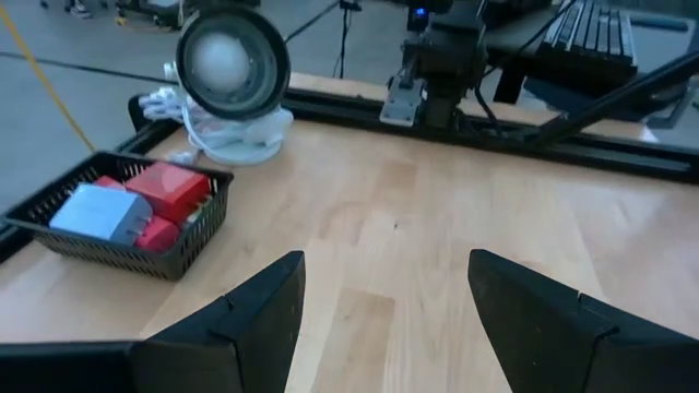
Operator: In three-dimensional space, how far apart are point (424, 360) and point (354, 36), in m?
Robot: I'd say 3.702 metres.
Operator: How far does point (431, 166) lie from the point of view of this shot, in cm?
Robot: About 46.6 centimetres.
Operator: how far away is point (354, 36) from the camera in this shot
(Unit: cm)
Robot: That's 352.3 centimetres.
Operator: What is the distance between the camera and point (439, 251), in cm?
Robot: 35.2 centimetres.
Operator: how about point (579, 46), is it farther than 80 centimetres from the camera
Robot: No
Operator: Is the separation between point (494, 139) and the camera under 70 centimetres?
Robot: Yes
